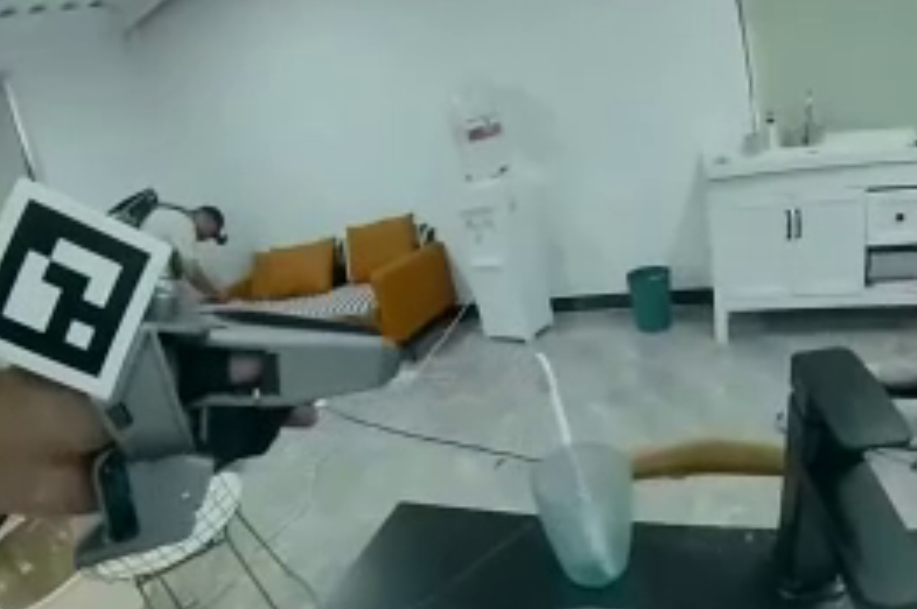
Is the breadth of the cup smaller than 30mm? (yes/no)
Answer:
No
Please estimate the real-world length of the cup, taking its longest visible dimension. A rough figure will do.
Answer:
It's about 111mm long.
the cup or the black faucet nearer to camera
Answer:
The nearer one is the black faucet.
